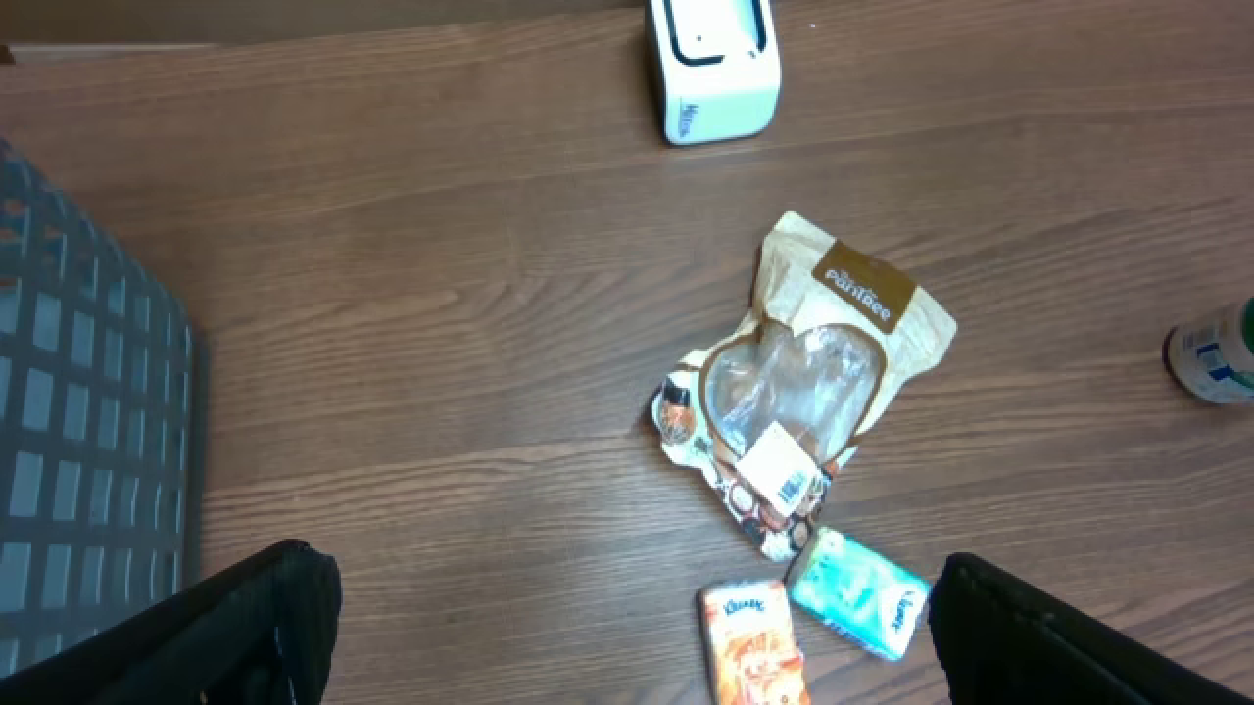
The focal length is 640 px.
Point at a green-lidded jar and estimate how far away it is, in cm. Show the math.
Position in the image: (1207, 345)
Edge pixels: (1208, 316), (1208, 400)
Apparent size = 400 − 316 = 84 px
True size ≈ 6.2 cm
Distance from the camera = focal length × true size ÷ apparent size = 640 × 6.2 ÷ 84 = 47.2 cm
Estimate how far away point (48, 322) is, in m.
0.28
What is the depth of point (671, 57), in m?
0.46
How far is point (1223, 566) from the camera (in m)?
0.43
